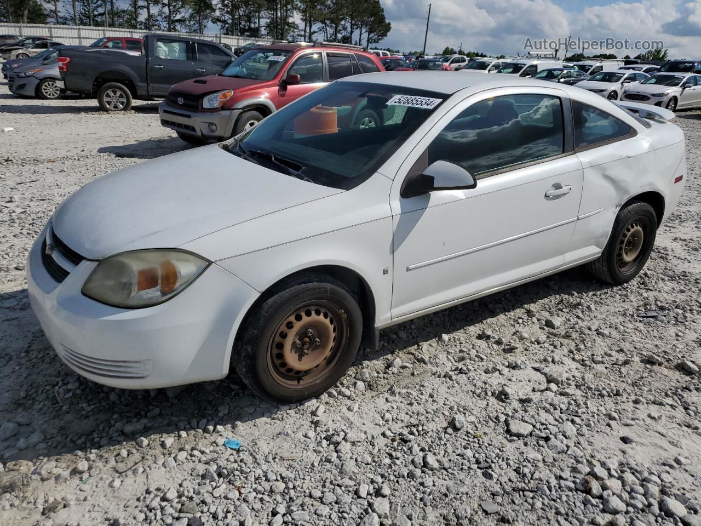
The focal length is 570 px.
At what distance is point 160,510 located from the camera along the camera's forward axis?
2373 millimetres

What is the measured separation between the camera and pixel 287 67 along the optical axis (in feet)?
31.0

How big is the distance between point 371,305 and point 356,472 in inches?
35.2

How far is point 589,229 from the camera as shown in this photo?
4020 mm

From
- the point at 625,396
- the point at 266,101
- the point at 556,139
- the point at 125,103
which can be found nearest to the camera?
the point at 625,396

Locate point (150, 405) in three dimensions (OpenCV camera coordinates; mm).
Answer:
(-1059, 757, 3025)

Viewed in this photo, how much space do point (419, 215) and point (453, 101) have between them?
2.55 ft

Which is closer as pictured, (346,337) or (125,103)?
(346,337)

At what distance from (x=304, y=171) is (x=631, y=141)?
2550mm

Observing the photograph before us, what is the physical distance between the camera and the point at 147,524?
230cm

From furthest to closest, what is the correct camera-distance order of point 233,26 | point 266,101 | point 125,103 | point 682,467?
1. point 233,26
2. point 125,103
3. point 266,101
4. point 682,467

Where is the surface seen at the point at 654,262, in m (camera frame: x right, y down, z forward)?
(2.75, -0.01, 5.16)

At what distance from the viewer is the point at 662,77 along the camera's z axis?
20516 mm

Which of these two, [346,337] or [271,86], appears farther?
[271,86]

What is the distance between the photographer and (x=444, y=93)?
3.44 m

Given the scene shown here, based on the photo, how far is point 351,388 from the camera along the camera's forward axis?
3264 mm

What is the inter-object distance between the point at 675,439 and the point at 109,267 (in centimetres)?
288

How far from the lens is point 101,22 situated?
64.3 meters

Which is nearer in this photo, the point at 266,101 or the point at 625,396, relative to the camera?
the point at 625,396

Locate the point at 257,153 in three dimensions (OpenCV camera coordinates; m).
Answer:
(-0.59, -0.69, 3.59)

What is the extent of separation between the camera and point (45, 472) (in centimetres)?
254

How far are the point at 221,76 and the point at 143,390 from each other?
26.0 feet

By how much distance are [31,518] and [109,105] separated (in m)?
13.3
